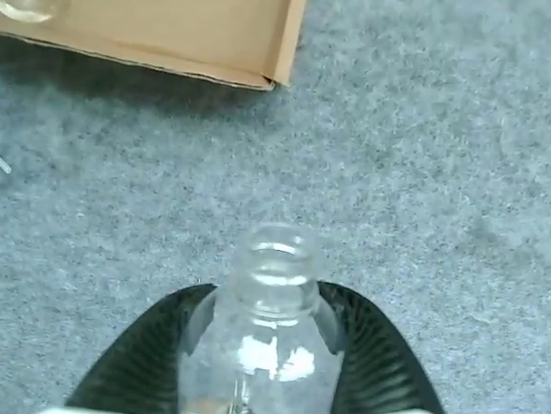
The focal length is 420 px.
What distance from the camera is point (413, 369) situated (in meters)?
0.082

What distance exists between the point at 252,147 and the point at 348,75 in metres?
0.057

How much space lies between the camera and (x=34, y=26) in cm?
18.7

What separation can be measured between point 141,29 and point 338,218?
12.8 centimetres

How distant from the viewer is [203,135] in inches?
8.08

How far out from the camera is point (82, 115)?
0.667 ft

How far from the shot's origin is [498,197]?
212 mm

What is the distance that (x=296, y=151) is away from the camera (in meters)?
0.207

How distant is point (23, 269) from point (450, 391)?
254 mm

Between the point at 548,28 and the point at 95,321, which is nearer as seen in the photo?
the point at 548,28

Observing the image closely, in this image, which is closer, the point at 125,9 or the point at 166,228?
the point at 125,9

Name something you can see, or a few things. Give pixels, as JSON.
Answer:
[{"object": "clear bottle", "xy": [273, 363]}]

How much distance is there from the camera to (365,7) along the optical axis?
18.7 cm

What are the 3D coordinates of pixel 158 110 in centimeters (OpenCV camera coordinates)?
(-5.6, -4.6, 20.2)

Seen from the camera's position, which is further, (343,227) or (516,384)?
(516,384)

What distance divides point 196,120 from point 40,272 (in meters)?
0.121

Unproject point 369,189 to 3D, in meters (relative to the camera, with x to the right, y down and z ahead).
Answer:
(0.048, -0.009, 0.212)

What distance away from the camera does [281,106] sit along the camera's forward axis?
20.0 cm
